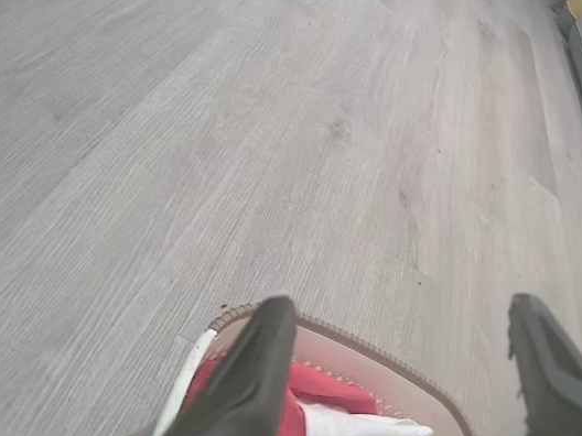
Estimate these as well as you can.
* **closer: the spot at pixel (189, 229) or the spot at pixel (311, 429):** the spot at pixel (311, 429)
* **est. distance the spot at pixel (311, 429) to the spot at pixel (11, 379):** 10.7 inches
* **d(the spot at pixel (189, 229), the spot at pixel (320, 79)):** 20.7 inches
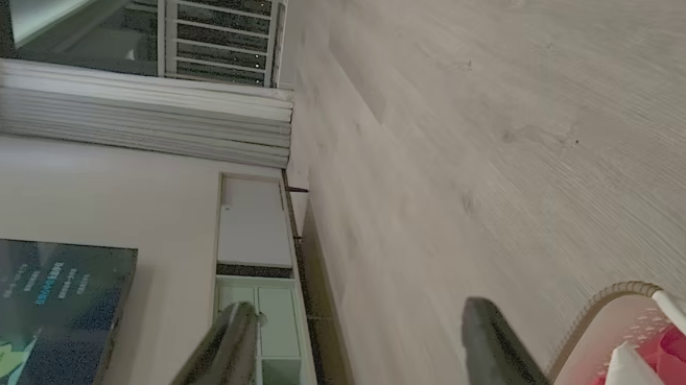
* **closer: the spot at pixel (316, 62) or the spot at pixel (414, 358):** the spot at pixel (414, 358)
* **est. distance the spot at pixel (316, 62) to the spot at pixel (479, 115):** 89.9 inches
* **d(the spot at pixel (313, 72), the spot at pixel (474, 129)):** 91.1 inches
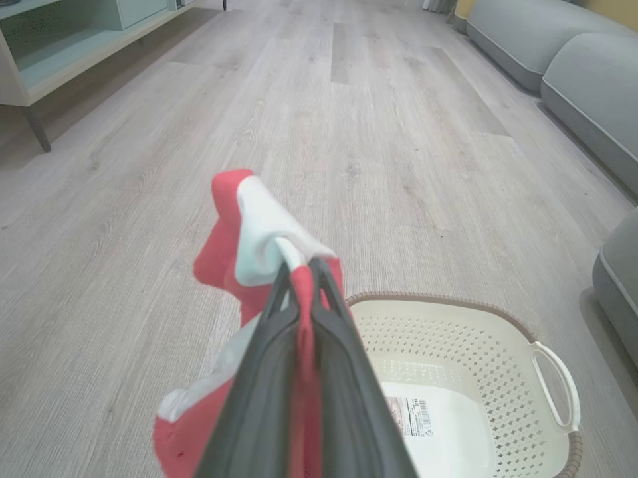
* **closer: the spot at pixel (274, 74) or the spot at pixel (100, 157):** the spot at pixel (100, 157)
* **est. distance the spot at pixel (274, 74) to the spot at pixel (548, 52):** 53.4 inches
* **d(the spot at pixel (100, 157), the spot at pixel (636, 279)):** 51.0 inches
